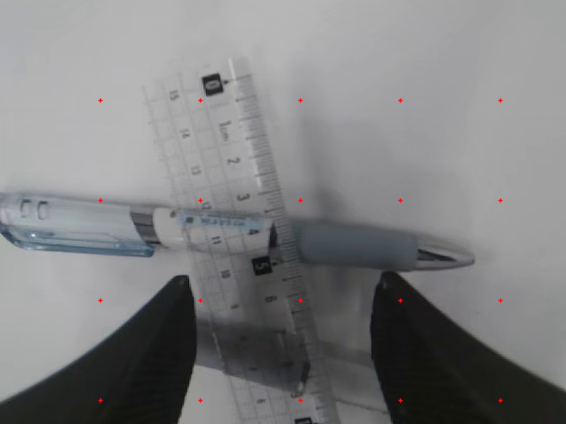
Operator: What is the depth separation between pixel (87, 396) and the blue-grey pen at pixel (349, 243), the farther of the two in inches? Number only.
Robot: 2.1
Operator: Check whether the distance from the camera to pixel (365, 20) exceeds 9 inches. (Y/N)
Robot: N
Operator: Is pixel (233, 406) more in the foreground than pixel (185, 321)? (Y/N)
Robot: N
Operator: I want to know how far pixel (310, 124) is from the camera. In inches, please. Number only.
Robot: 4.8
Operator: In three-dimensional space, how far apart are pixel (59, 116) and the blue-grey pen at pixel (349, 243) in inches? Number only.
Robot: 3.6
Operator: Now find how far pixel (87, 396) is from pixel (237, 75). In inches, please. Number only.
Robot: 3.4
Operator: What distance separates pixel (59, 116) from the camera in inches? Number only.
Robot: 5.0
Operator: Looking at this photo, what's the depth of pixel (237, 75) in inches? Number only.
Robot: 4.7
